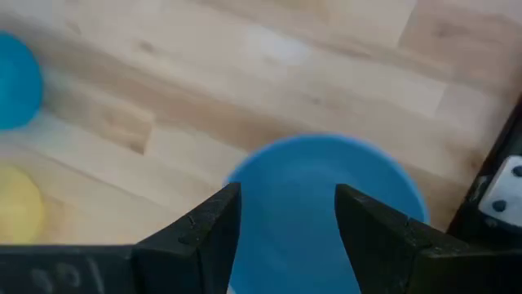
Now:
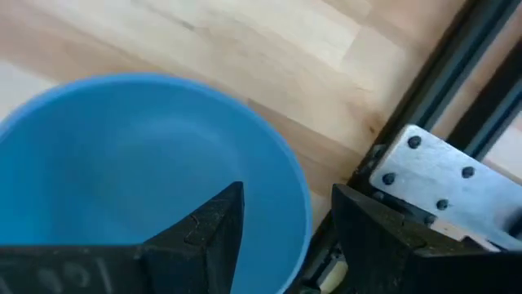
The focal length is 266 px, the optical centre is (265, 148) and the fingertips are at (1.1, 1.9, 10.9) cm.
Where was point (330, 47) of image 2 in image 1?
[423, 102]
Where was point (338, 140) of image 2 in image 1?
[444, 175]
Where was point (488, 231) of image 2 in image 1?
out of view
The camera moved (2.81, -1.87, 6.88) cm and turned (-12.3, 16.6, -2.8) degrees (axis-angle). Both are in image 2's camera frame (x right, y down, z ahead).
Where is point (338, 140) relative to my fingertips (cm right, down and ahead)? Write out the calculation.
Match in image 1: (444, 175)
Lens distortion: small, but there's too little parallax to triangulate reliably
Depth by eye ≈ 19.5 cm
Right of the camera = (x − centre x) × depth / focal length = (338 − 265) × 19.5 / 266 = 5.4 cm
Down from the camera = (y − centre y) × depth / focal length = (140 − 148) × 19.5 / 266 = -0.6 cm
Offset = (right, down, depth) − fingertips = (5.4, -0.6, 19.5) − (1.1, 1.9, 10.9) = (4.3, -2.5, 8.6) cm
Would closing now pinch that exact spot? no
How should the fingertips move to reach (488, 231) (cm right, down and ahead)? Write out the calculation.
Match in image 1: out of view, so can't triangulate
Depth by eye ≈ 20.8 cm
Right of the camera ≈ 17.7 cm
Down from the camera ≈ 6.5 cm
Offset = (right, down, depth) − fingertips = (17.7, 6.5, 20.8) − (1.1, 1.9, 10.9) = (16.6, 4.6, 9.9) cm
Would closing now pinch that exact spot? no
